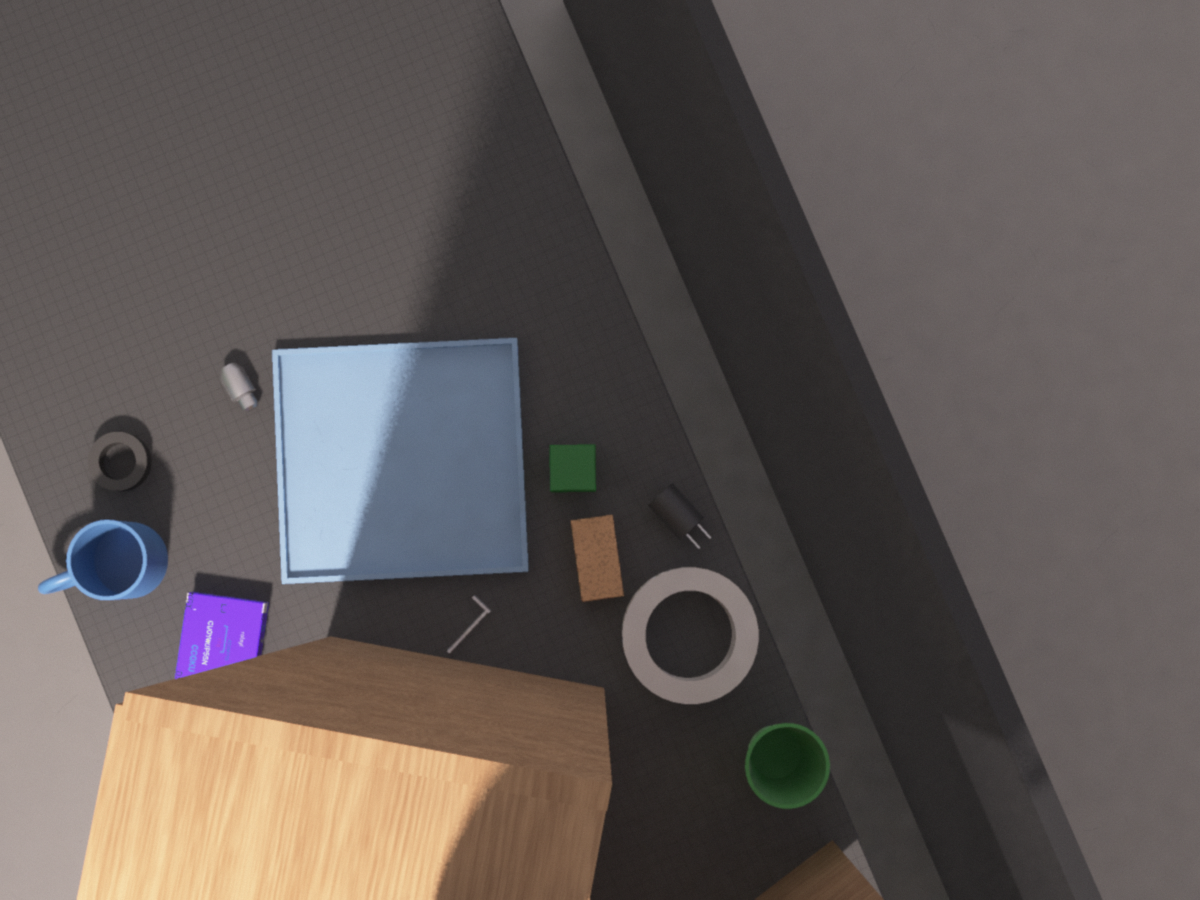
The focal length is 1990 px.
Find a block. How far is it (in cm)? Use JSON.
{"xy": [572, 468], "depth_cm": 168.5}
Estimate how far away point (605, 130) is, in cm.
258.9
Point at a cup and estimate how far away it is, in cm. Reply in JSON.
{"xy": [787, 765], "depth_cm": 170.6}
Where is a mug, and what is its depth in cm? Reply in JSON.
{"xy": [112, 561], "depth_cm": 171.4}
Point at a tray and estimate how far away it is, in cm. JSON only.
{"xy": [400, 460], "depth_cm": 172.1}
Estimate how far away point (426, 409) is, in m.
1.72
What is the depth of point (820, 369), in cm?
174.7
